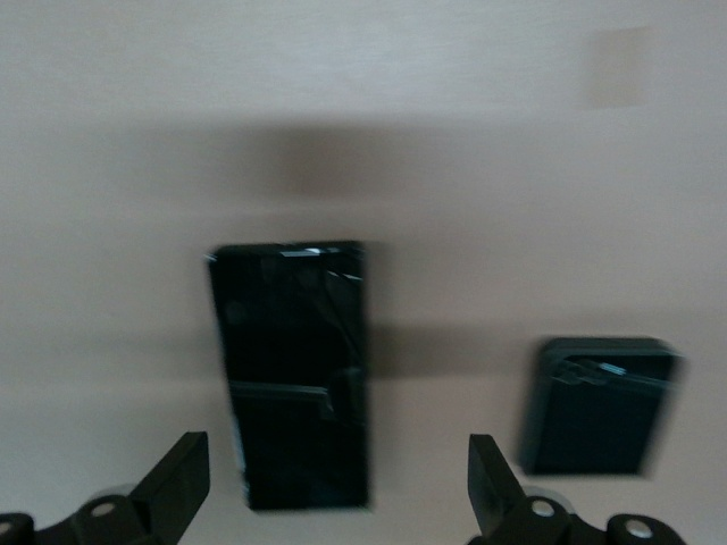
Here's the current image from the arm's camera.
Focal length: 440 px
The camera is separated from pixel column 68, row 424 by 23.6 centimeters.
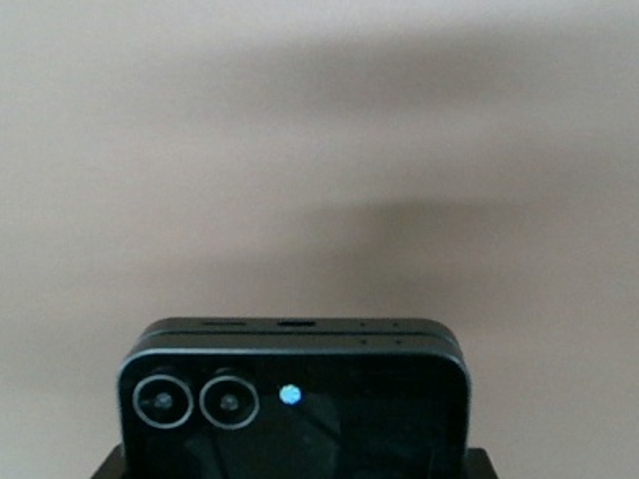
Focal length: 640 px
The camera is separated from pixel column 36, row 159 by 28.8 centimeters.
